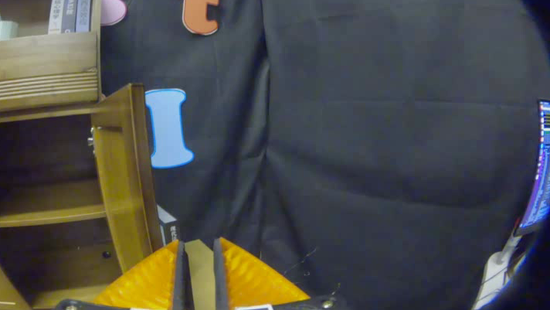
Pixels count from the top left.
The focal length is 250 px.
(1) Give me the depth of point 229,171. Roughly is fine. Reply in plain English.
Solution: The photo places point 229,171 at a depth of 98 centimeters.
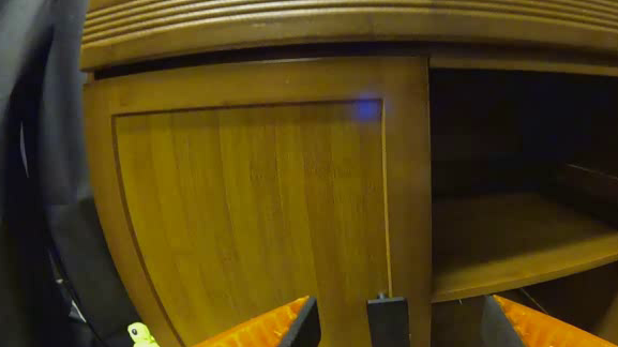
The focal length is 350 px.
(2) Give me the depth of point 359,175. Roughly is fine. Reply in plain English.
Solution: The photo places point 359,175 at a depth of 23 centimeters.
